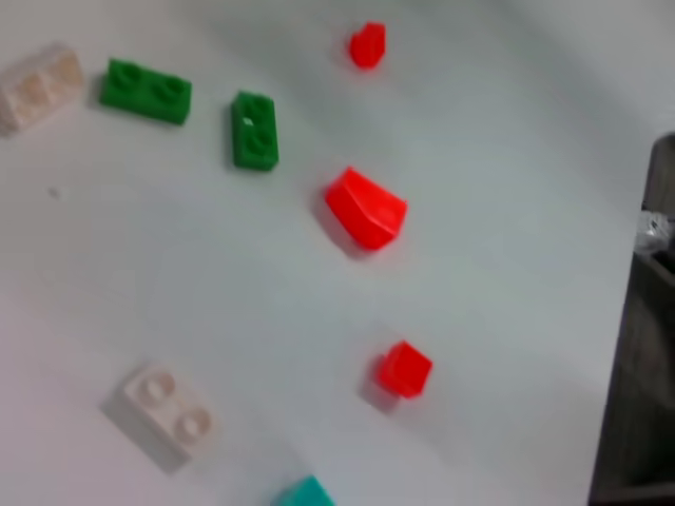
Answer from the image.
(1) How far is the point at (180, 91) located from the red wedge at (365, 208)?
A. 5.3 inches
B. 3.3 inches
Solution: B. 3.3 inches
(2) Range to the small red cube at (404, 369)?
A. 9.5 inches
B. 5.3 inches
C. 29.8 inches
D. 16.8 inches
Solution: A. 9.5 inches
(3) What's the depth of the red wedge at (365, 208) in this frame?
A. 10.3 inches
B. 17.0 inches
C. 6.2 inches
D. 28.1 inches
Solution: A. 10.3 inches
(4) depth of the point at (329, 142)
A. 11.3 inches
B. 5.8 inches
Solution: A. 11.3 inches
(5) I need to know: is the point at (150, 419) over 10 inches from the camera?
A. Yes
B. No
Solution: B. No
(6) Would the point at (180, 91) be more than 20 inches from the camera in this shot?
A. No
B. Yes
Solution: A. No
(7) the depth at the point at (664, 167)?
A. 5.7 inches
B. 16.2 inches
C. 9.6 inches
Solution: B. 16.2 inches
